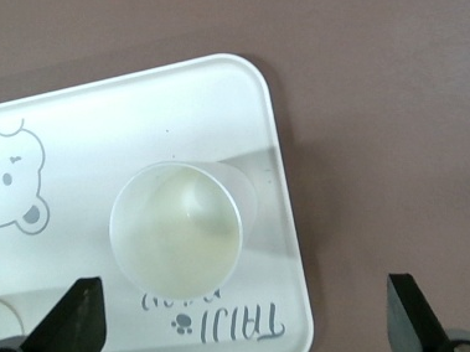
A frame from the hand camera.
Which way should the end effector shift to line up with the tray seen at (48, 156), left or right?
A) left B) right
A) left

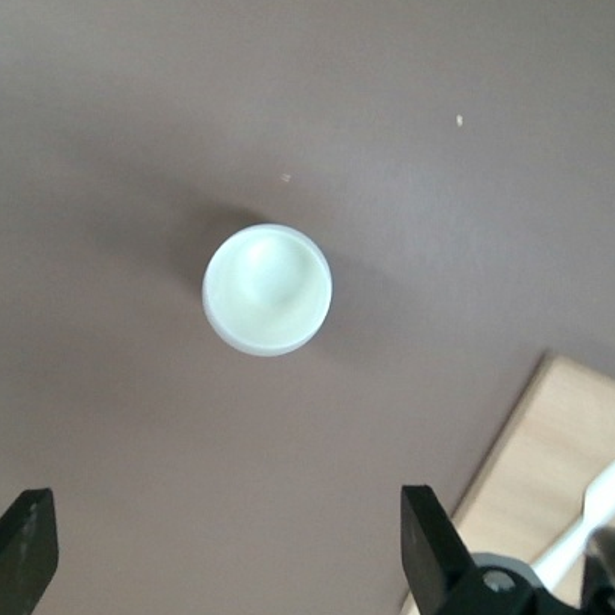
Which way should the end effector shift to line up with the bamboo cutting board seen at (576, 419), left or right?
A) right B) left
A) right

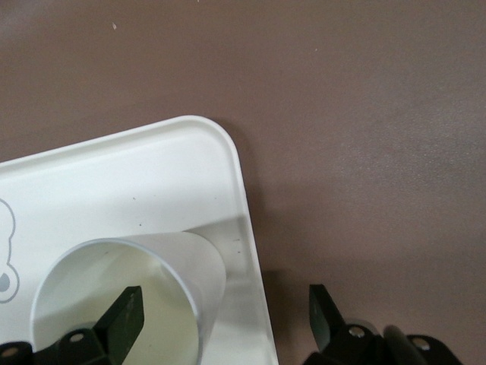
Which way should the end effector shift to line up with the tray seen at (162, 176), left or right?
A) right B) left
B) left

